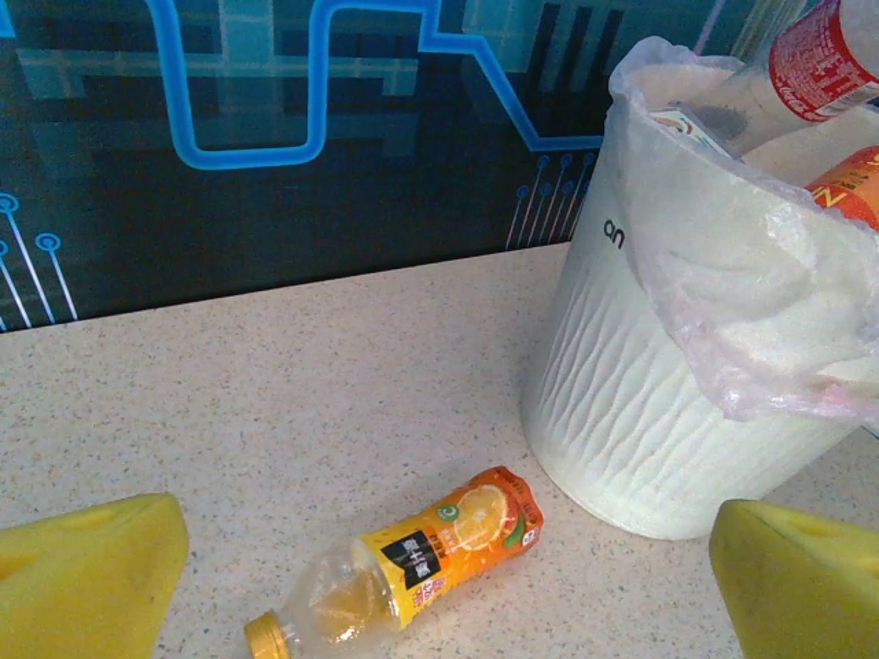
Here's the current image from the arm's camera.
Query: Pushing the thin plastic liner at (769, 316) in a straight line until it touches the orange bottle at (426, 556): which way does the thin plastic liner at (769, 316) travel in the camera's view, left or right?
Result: Left
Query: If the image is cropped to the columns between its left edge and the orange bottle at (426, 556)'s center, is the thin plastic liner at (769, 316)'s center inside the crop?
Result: No
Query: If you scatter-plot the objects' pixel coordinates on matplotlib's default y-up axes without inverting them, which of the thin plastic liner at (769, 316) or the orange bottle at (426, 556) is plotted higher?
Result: The orange bottle
